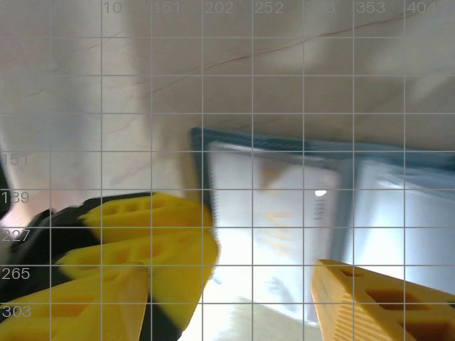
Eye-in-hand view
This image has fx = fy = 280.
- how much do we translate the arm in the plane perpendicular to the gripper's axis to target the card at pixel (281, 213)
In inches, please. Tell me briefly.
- Slide 0.9 inches to the right and 0.1 inches up.
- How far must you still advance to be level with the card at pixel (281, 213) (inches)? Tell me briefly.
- Roughly 1.2 inches.
